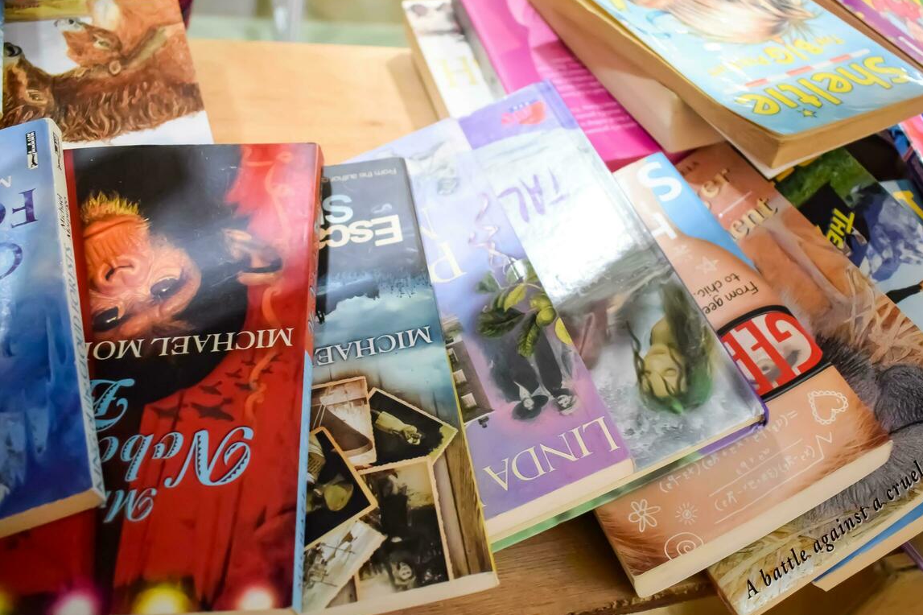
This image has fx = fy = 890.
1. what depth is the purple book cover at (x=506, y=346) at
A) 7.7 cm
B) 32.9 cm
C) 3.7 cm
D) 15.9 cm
B
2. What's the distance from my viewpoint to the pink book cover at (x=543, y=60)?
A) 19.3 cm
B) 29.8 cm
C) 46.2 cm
C
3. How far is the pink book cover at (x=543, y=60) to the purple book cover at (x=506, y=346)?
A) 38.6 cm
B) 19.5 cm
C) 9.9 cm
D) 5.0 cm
B
